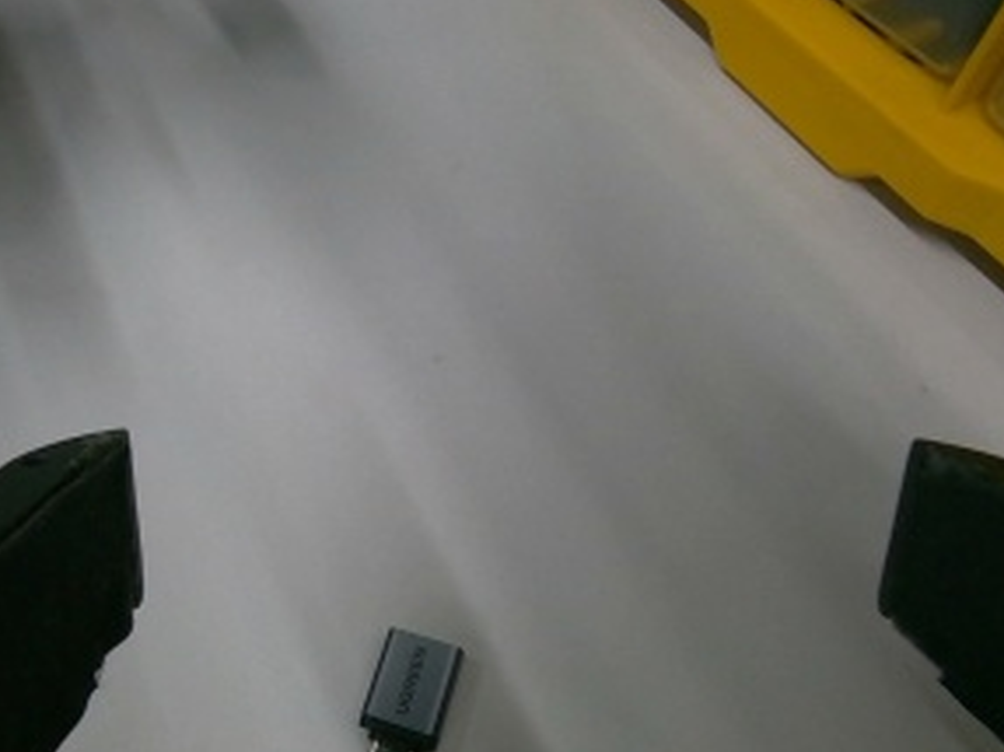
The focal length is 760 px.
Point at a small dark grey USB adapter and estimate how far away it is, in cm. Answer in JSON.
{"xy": [411, 690], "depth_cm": 13.7}
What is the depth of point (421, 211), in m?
0.200
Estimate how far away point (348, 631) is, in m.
0.150
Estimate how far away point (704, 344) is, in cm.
17.3
